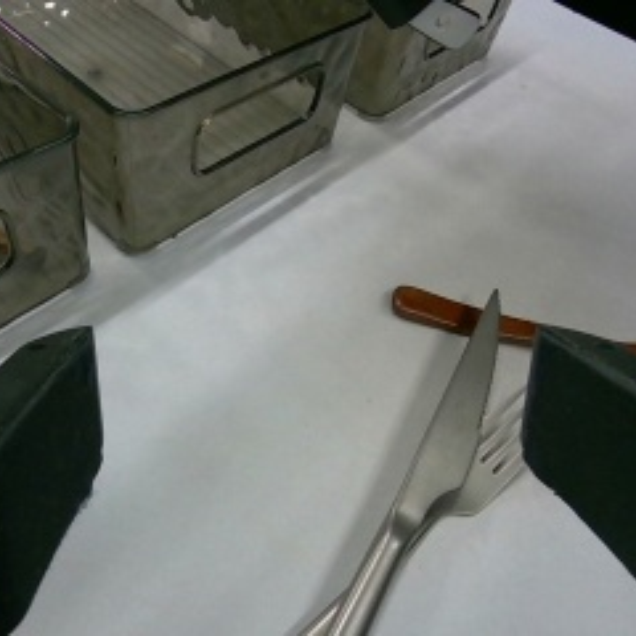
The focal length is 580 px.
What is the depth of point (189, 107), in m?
0.22
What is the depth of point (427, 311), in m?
0.26
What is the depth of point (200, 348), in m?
0.24
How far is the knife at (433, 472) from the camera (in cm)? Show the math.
Physical span ≈ 1.9 cm
Opposite edges: (414, 463), (460, 485)
Span in the image = √((460 − 414)² + (485 − 463)²) = 51 px
Depth = focal length × physical span / span in the image = 580 × 1.9 / 51 = 21.6 cm
